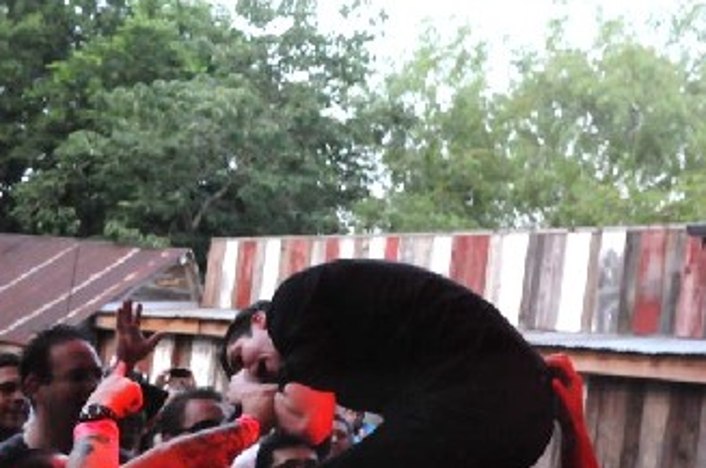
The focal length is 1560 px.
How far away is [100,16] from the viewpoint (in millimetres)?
31514

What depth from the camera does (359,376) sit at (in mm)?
3138

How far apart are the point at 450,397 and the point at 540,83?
36.2 meters

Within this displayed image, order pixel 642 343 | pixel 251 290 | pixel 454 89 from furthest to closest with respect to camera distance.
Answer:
pixel 454 89, pixel 251 290, pixel 642 343

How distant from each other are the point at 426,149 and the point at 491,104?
3270 millimetres

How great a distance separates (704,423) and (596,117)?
96.7ft

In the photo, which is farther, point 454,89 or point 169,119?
point 454,89

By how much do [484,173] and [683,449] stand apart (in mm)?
26711

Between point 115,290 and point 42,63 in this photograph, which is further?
point 42,63

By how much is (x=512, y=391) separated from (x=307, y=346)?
0.42m

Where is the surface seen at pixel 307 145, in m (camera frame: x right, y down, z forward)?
(-0.75, -1.46, 25.85)

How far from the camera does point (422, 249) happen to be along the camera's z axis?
14.5 m

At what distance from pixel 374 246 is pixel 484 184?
20.5 m

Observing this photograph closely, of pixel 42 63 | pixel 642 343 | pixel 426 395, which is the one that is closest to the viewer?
pixel 426 395

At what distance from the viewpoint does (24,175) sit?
30940 mm

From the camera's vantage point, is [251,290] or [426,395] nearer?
[426,395]

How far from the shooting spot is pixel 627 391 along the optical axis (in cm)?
1022

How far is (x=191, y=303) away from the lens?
2052 centimetres

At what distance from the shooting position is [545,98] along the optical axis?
126ft

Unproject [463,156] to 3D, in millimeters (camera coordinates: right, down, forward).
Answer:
(2533, -1788, 36253)

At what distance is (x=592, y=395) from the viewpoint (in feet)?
34.4

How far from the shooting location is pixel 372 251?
15.3 m

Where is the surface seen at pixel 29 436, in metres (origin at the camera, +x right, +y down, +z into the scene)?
(-0.98, 0.62, 4.70)
